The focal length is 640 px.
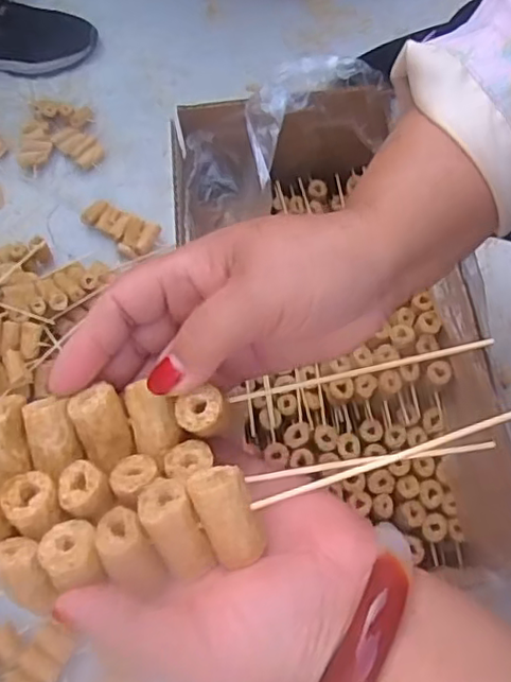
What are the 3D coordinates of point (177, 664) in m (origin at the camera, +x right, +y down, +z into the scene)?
(-0.023, 0.099, 0.243)

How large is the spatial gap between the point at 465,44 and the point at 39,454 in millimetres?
261

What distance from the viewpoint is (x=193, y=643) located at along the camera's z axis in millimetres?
245

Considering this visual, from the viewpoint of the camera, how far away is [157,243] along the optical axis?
0.816m

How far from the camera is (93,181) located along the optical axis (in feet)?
2.803

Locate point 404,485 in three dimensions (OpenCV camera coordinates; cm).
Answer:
(11.9, 10.3, 52.8)

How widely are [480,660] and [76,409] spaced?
0.571ft

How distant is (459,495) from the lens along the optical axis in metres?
0.520

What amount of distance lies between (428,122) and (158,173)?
641mm

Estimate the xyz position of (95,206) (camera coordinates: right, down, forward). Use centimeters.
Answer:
(-20.2, -18.2, 83.1)

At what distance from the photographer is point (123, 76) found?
2.981ft

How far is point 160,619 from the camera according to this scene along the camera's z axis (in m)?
0.251

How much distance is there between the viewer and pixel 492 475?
51.8 centimetres

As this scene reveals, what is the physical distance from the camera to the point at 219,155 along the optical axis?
514mm

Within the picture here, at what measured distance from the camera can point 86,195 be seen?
851 millimetres

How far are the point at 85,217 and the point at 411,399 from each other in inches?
19.49
